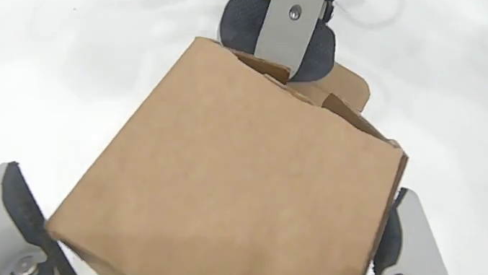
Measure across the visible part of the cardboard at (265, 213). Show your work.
Actual size ≈ 8.1 cm
Edge pixels: (123, 127), (364, 273)
Size in pixels = √((364 − 123)² + (273 − 127)²) = 282 px
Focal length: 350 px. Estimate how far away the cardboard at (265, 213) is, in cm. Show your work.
Distance = focal length × actual size ÷ size in pixels = 350 × 8.1 ÷ 282 = 10.1 cm
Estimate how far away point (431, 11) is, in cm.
27.9
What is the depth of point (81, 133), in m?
0.184
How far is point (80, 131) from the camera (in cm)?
18.5
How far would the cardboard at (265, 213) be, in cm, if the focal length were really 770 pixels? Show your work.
Distance = focal length × actual size ÷ size in pixels = 770 × 8.1 ÷ 282 = 22.1 cm
